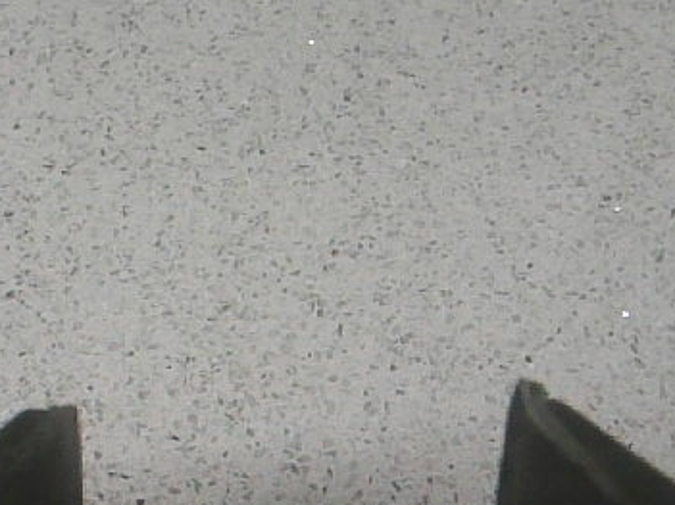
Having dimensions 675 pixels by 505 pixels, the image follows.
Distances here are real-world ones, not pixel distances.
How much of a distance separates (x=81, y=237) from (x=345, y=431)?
0.346ft

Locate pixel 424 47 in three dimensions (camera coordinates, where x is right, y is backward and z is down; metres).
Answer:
(0.031, -0.347, -0.075)

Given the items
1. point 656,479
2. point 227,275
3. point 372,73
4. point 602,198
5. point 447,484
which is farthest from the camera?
point 372,73

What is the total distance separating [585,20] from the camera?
0.356 m

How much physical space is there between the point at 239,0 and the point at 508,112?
109 mm

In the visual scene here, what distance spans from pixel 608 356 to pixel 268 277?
106mm

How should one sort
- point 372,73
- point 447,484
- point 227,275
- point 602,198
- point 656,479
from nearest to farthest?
point 656,479
point 447,484
point 227,275
point 602,198
point 372,73

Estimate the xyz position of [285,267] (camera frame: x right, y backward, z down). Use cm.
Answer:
(-1.7, -29.9, 0.5)

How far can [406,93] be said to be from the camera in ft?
1.102

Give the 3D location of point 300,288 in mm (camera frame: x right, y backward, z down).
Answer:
(-12, -296, 11)

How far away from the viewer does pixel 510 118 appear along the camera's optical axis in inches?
13.09

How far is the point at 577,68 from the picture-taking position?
1.132 ft

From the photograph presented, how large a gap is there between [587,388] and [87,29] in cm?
21.5

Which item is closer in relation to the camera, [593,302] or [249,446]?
[249,446]

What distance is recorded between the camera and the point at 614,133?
0.331 metres

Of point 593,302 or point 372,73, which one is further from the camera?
point 372,73

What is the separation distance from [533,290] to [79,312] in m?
0.142

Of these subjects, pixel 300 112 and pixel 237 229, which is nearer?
pixel 237 229

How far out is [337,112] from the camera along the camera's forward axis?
331mm

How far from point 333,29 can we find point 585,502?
0.276 m

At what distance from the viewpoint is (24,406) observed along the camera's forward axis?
0.889ft

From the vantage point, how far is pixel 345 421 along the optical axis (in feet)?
0.906

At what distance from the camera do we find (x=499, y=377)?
0.285m
